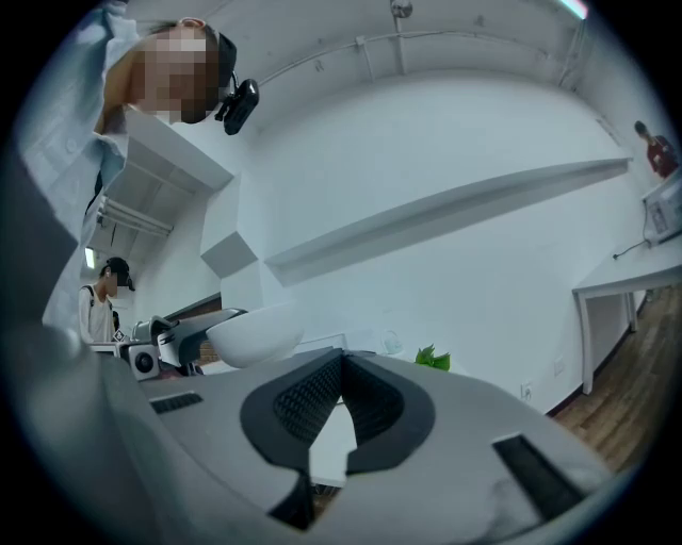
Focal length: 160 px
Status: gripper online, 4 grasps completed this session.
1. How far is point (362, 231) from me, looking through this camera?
The depth is 85.7 centimeters.
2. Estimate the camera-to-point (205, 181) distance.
It's about 85.0 centimeters away.
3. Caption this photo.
A fisheye view from a gripper shows a white-walled room with people wearing dark headgear at the left.
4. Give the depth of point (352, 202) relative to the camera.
Looks like 77.4 centimeters.
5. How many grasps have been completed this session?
The status message says 4 grasps have been completed.
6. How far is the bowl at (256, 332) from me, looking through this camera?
Estimated at 10.2 centimeters.
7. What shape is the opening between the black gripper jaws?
Narrow and pointed at the top
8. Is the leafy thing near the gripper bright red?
No, it's green.
